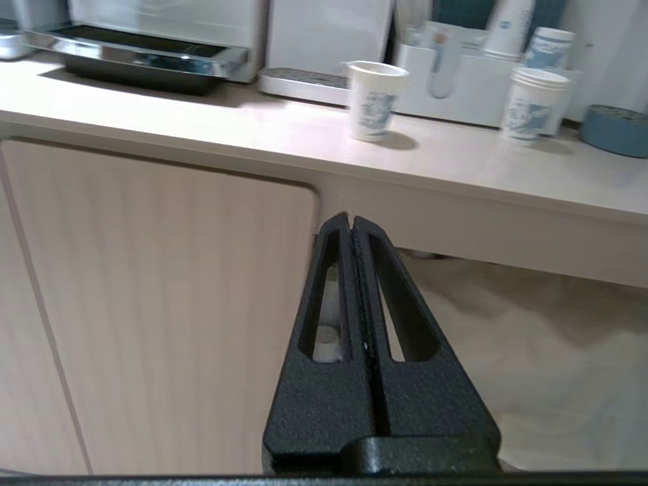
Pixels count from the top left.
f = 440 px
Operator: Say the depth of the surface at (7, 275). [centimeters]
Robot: 65.7cm
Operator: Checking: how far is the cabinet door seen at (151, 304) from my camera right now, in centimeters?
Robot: 66.2cm
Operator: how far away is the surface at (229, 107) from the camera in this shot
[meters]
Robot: 0.635m
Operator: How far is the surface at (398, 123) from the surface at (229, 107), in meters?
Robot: 0.257m
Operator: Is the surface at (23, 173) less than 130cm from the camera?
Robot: Yes
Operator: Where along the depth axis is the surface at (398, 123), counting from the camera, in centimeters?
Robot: 69.0cm
